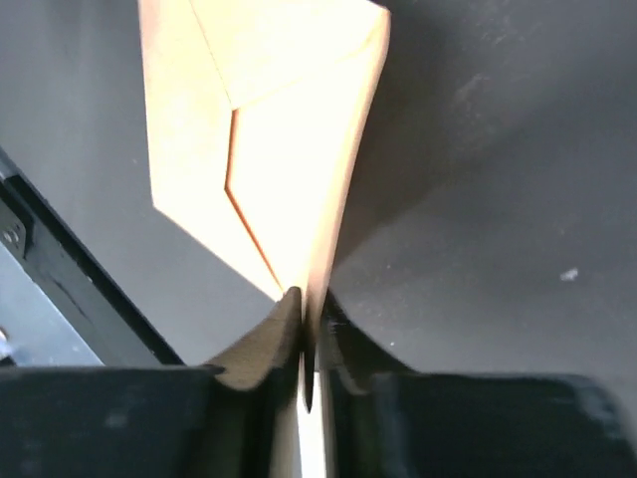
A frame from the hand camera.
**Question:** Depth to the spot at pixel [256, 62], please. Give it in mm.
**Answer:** It's roughly 162 millimeters from the lens.

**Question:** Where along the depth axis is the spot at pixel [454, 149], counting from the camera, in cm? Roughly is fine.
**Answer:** Depth: 14 centimeters.

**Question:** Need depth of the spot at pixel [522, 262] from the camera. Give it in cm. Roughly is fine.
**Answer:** Approximately 14 centimeters.

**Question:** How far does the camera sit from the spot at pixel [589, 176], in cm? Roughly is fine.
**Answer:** The spot at pixel [589, 176] sits about 12 centimeters away.

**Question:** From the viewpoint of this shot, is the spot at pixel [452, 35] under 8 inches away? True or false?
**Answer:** True.

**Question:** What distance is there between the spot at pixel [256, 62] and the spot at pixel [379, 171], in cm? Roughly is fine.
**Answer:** They're about 7 centimeters apart.

